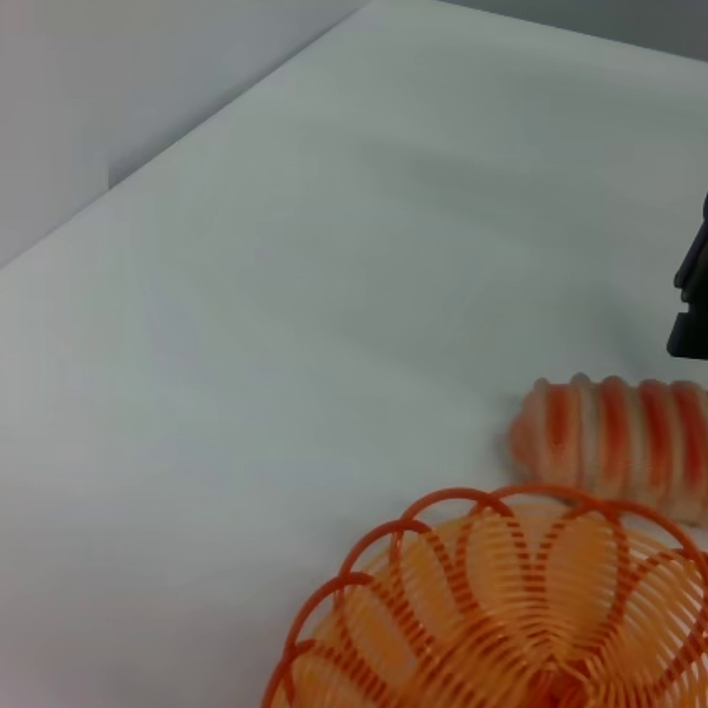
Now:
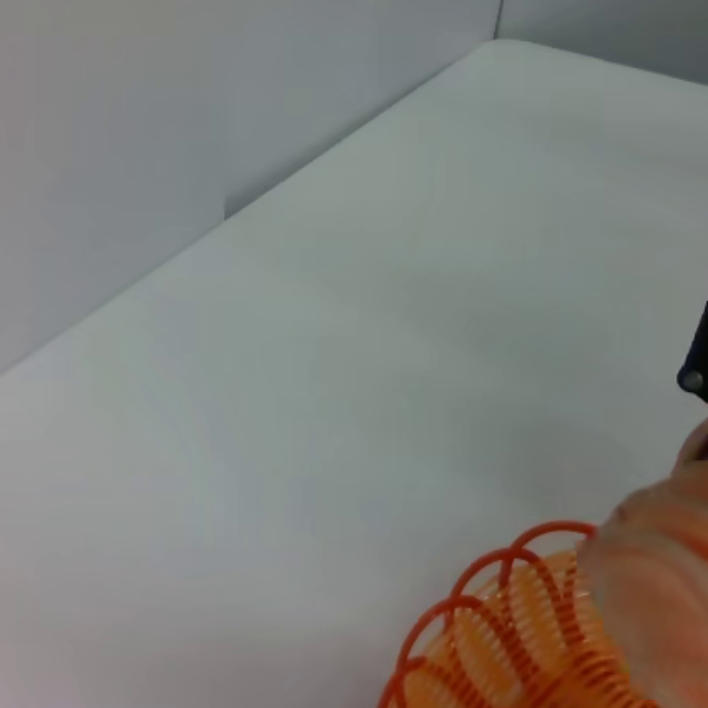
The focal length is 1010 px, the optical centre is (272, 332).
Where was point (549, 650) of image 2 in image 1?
[443, 620]
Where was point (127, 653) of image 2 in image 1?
[7, 655]
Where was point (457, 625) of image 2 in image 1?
[347, 604]
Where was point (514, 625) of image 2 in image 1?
[406, 598]
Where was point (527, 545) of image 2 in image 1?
[418, 516]
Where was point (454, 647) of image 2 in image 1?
[345, 626]
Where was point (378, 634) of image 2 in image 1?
[271, 614]
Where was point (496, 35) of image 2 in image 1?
out of view
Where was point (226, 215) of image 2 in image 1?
[110, 184]
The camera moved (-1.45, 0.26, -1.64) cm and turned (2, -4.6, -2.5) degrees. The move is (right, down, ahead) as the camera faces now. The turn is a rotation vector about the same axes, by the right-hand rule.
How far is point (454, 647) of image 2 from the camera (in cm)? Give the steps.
Same point in image 1: (345, 626)
Lens distortion: small
Corrected for the turn = (345, 626) rotated by (-2, 4.6, 2.5) degrees = (414, 672)
Parallax in x = 414 - 454 = -40 px
Pixels from centre = 414 - 272 = 142 px
Depth = (focal length * move right - pixels from centre * move ahead) / parallax = (1010 * (-1.45) - 142 * (-1.64)) / (-40) = (-1464.5 - (-232.88)) / (-40) = -1231.62 / (-40) = 30.8 cm
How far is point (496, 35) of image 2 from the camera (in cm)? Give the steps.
Same point in image 1: out of view, so can't triangulate
Depth ≈ 84.3 cm
